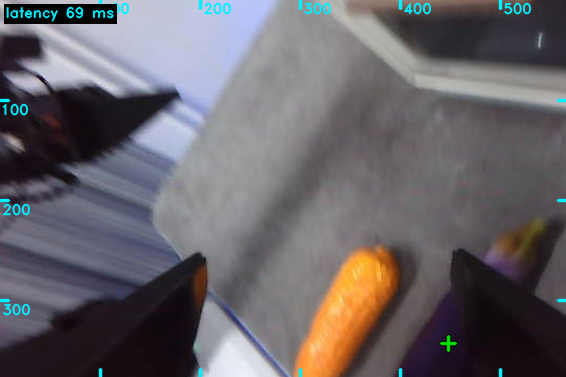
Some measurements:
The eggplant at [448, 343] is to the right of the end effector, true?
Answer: Yes.
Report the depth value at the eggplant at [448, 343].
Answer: 327 mm.
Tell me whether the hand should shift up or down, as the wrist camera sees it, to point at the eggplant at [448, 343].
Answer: Down.
